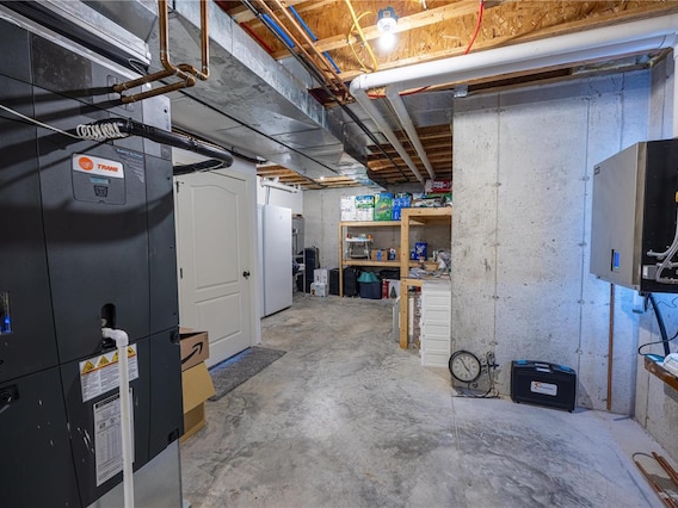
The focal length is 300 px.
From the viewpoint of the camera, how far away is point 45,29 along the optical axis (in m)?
0.81

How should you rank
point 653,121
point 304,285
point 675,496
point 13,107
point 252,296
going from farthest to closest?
point 304,285 → point 252,296 → point 653,121 → point 675,496 → point 13,107

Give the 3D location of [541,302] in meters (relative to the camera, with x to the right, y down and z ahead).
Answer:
(1.59, 0.38, 2.28)

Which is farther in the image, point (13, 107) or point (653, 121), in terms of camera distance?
point (653, 121)

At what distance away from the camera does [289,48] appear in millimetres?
1740

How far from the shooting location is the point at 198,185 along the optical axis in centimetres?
291

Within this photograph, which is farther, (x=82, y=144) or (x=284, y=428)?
(x=284, y=428)

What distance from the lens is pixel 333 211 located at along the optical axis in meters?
6.96

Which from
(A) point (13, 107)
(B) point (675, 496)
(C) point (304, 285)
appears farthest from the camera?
(C) point (304, 285)

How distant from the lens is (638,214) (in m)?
1.50

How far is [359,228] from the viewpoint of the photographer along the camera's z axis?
6.81 m

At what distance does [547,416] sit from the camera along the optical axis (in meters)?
2.10

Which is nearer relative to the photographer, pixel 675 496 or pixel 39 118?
pixel 39 118

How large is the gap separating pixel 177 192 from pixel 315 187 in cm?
445

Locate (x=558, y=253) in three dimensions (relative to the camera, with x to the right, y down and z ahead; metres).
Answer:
(1.67, 0.00, 2.22)

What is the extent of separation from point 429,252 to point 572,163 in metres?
3.83

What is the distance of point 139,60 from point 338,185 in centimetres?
575

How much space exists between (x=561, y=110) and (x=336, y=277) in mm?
4852

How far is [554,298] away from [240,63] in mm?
2644

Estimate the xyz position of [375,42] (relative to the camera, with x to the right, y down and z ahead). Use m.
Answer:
(0.24, -1.40, 1.96)

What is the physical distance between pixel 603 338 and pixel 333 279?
4.78 metres

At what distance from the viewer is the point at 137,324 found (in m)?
1.01

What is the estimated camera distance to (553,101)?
217 cm
